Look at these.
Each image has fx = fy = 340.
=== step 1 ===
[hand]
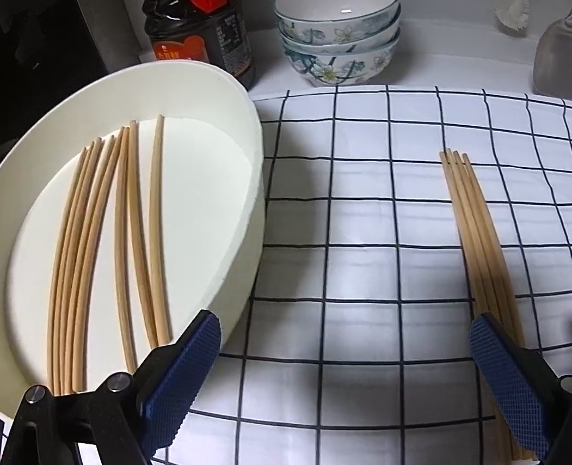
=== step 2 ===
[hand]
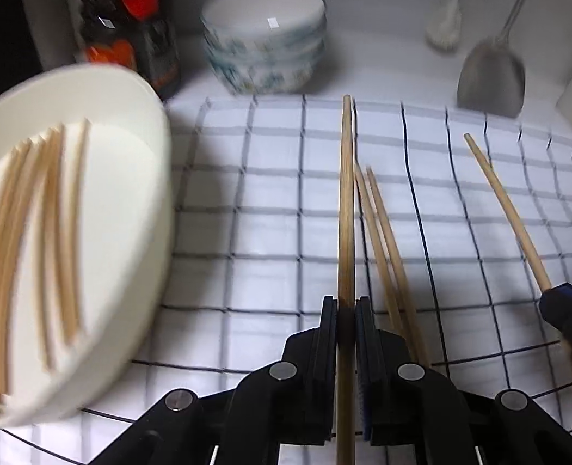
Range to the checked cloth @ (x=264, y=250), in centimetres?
23

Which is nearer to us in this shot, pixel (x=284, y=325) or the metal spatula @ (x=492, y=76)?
pixel (x=284, y=325)

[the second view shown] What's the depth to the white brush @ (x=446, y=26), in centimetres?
31

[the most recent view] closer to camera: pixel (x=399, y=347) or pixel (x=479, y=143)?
pixel (x=399, y=347)

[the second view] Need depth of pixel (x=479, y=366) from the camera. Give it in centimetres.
18

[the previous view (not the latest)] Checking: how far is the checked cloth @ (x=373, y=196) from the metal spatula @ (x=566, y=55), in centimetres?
27

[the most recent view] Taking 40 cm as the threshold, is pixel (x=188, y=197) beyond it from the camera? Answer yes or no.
no

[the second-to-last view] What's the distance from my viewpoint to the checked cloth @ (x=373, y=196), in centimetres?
24

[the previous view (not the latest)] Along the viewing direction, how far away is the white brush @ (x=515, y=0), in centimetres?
24

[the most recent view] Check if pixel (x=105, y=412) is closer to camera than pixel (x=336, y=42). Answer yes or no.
yes

